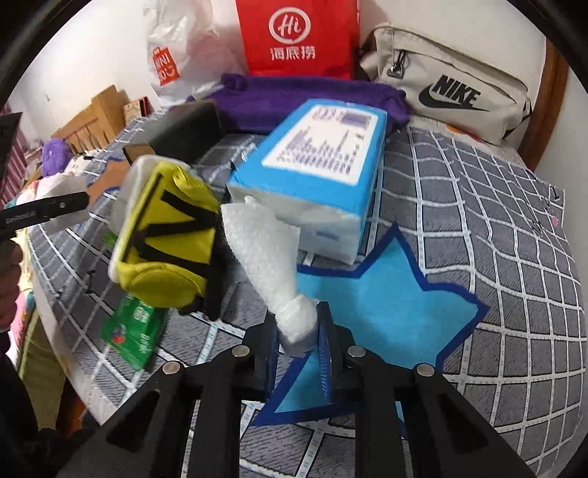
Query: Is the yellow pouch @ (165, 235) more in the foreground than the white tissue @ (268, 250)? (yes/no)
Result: No
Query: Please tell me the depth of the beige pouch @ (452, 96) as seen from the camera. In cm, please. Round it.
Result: ~26 centimeters
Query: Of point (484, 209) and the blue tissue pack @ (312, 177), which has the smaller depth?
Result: The blue tissue pack @ (312, 177)
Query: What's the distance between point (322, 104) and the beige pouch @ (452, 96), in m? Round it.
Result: ~0.28 meters
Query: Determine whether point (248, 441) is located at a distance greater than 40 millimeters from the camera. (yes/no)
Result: Yes
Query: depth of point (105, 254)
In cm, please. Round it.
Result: ~18 centimeters
